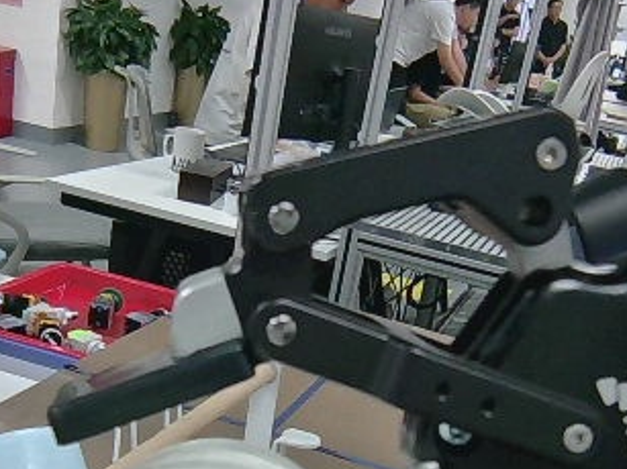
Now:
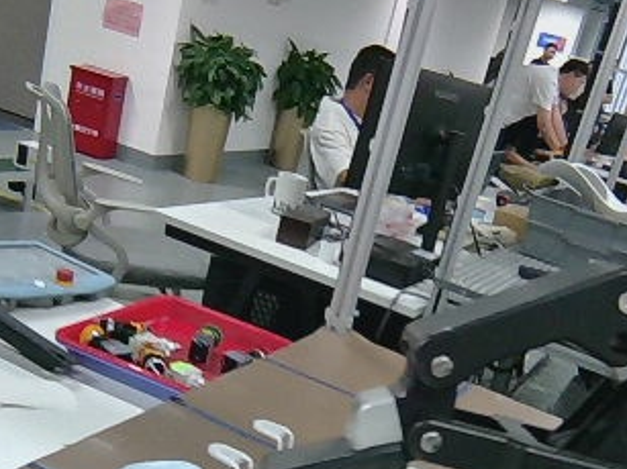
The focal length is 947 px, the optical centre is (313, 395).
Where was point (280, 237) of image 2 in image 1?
[182, 194]
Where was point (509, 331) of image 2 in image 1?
moved
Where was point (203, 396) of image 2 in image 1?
[101, 362]
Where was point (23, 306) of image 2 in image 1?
out of view
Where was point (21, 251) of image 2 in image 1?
out of view
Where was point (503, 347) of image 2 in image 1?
moved
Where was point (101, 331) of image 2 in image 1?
out of view
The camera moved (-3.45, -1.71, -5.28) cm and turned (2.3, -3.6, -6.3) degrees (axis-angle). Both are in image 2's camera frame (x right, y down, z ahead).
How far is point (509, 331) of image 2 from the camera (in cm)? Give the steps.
In image 1: it moved, so can't triangulate
Depth by eye ≈ 25.2 cm
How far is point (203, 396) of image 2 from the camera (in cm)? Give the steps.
In image 1: (101, 362)
Lens distortion: small
Corrected for the turn = (101, 362) rotated by (-2.3, 3.6, 6.3) degrees = (166, 381)
Parallax in x = 166 − 203 = -37 px
Pixels from centre = 166 − 313 = -147 px
Depth = (focal length × move right − pixels from centre × move ahead) / parallax = (947 × (-3.45) − (-147) × (-5.28)) / (-37) = (-3267.15 − 776.16) / (-37) = -4043.31 / (-37) = 109.3 cm
